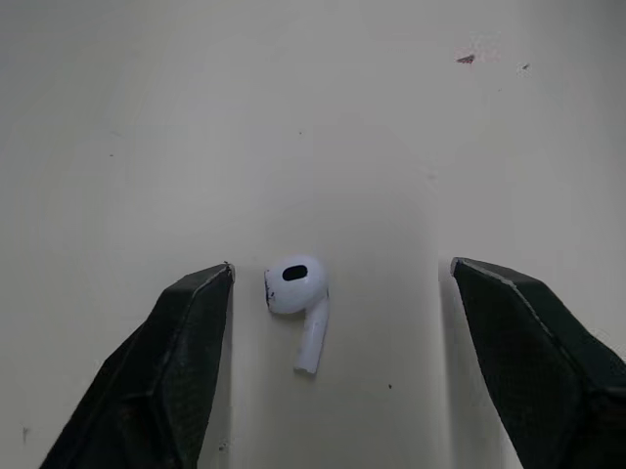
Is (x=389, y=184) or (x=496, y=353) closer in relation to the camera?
(x=496, y=353)

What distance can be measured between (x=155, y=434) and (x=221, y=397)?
0.124 ft

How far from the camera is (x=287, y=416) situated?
98mm

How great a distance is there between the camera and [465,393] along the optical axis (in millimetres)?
101

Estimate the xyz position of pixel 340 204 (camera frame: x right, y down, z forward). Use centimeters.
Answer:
(0.8, -1.0, 11.3)

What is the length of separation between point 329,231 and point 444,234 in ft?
0.11

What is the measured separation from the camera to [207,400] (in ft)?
0.26

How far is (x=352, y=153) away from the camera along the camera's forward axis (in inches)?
4.65

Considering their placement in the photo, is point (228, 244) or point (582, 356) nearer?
point (582, 356)

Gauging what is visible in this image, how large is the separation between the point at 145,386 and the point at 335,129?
0.09 meters

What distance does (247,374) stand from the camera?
0.10 metres

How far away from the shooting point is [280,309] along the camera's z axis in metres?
0.10

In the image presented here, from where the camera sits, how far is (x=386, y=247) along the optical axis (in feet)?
0.36

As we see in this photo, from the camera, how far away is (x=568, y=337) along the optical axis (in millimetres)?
63

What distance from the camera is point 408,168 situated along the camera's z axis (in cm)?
11.8

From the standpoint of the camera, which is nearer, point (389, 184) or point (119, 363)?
point (119, 363)

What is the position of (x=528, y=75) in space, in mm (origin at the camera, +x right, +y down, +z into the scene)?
(76, -57, 134)

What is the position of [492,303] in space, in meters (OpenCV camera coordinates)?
(0.038, 0.014, 0.082)

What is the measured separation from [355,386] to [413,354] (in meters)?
0.02

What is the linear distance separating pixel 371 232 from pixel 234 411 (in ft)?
0.20
